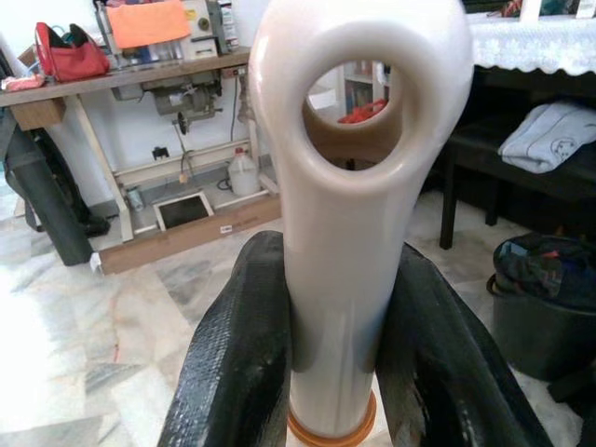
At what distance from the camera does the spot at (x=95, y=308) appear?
Approx. 1.353 m
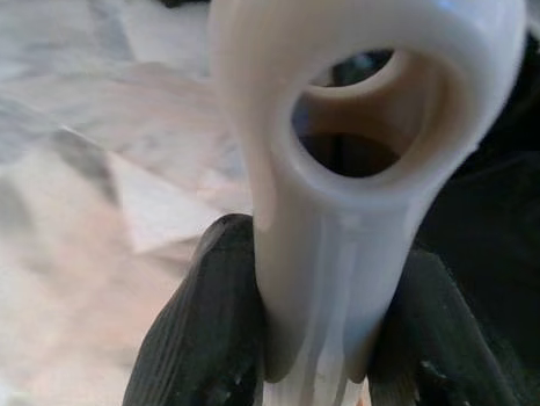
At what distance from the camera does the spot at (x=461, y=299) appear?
Approx. 0.070 m
